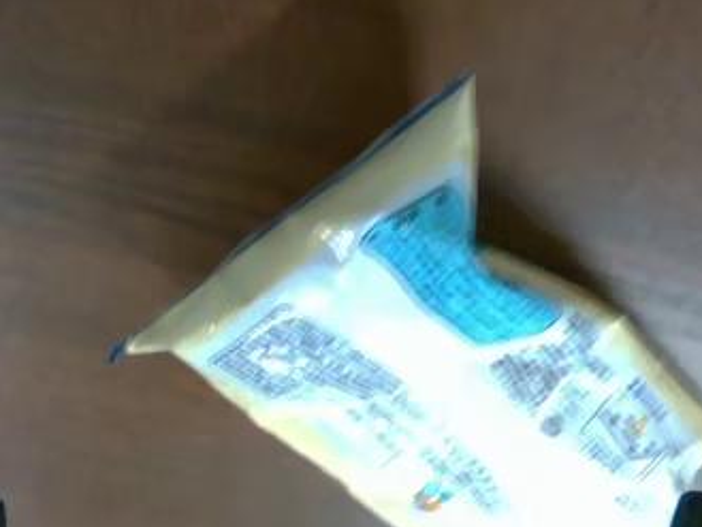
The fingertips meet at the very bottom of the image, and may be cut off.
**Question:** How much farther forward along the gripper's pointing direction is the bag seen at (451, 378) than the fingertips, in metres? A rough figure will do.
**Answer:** The bag seen at (451, 378) is 0.12 metres ahead.

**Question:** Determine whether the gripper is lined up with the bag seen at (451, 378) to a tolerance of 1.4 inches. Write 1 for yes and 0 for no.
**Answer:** 0

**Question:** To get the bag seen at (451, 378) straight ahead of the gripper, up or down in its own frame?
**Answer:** The gripper should go down.

